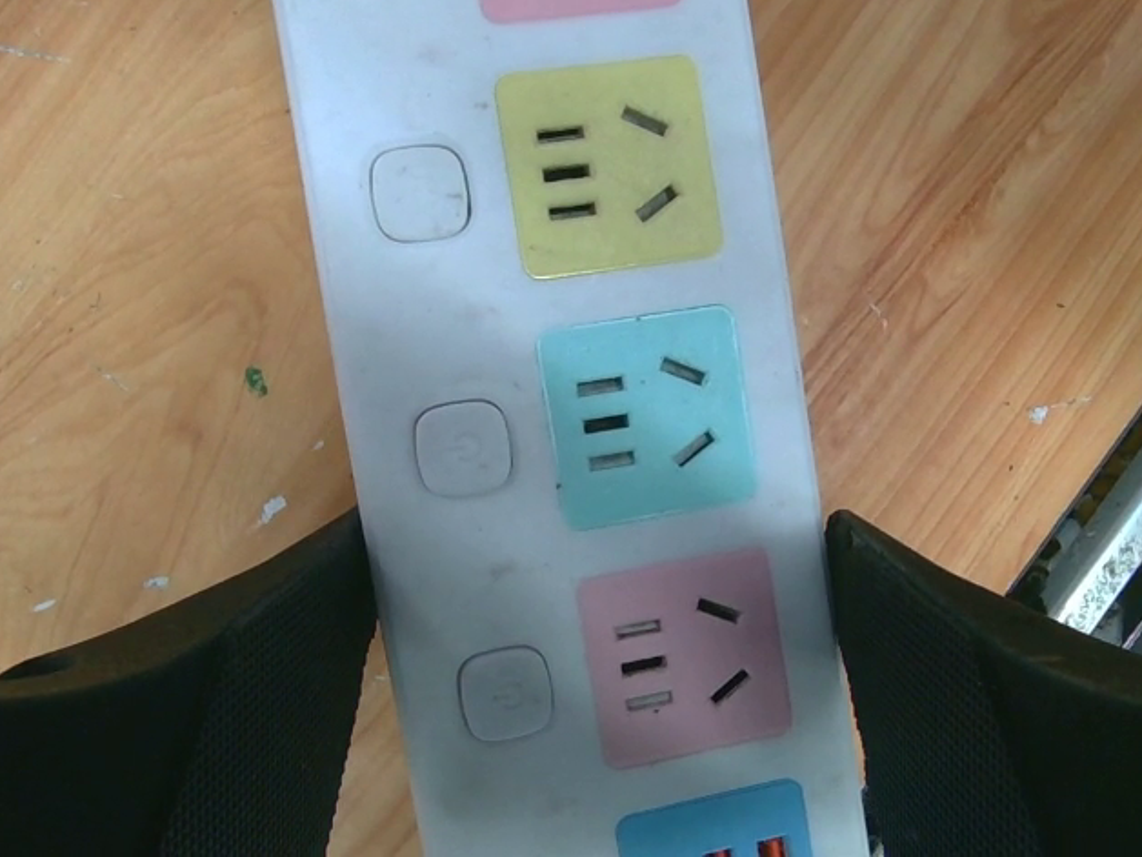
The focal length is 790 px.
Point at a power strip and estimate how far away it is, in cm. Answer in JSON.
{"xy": [533, 120], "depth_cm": 12.6}
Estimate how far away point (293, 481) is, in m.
0.154
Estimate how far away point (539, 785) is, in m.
0.130
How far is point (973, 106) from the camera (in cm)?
16.8
